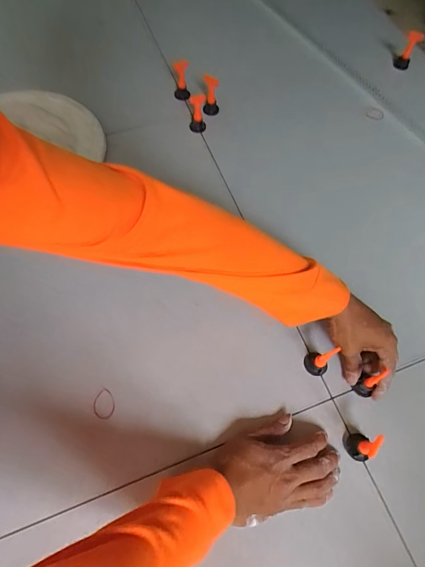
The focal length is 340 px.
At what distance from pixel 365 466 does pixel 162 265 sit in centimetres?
37.5

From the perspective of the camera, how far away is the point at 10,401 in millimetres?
459

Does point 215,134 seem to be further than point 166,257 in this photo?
Yes

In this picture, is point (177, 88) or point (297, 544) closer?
point (297, 544)

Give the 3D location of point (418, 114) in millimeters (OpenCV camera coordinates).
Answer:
(443, -363, 738)

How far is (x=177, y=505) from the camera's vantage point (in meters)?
0.341

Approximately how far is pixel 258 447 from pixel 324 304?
193mm

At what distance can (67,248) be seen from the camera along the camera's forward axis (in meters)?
0.301

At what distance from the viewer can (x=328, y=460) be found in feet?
1.396

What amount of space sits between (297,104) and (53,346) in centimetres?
71.8

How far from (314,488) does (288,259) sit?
27.6 centimetres

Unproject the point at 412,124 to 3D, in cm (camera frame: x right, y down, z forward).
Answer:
(42.3, -33.6, 72.5)

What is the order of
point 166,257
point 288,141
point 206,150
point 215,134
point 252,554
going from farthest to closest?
point 288,141 → point 215,134 → point 206,150 → point 252,554 → point 166,257

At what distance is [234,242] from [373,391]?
11.75 inches

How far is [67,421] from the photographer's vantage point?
0.457 meters

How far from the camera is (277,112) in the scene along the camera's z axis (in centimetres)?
80.1

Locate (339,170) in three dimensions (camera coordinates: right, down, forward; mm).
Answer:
(291, -260, 784)

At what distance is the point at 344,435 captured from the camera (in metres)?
0.463

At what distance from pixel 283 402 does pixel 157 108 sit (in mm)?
660

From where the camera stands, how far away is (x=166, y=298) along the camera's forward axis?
50.7 centimetres

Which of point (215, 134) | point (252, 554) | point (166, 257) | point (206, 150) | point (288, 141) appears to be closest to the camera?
point (166, 257)

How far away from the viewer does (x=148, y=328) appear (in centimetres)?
50.1
